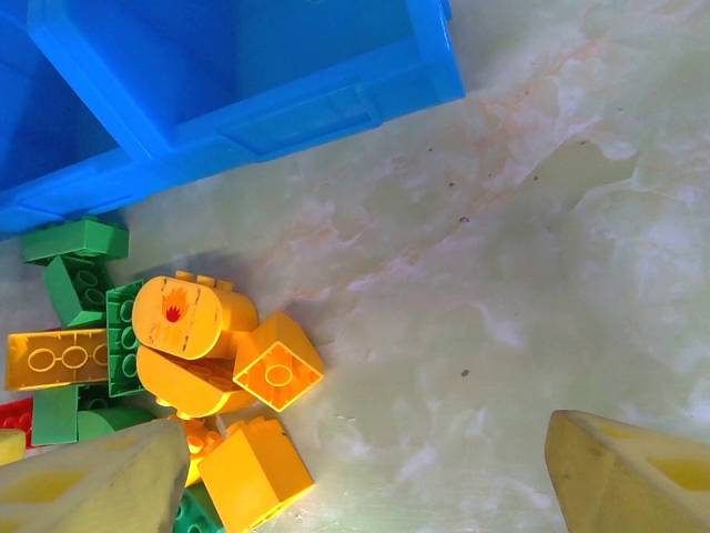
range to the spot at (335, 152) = 24 centimetres
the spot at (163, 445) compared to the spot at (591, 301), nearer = The spot at (163, 445)
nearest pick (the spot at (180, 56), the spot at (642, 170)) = The spot at (642, 170)
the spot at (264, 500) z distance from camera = 19 centimetres
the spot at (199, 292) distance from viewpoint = 22 centimetres
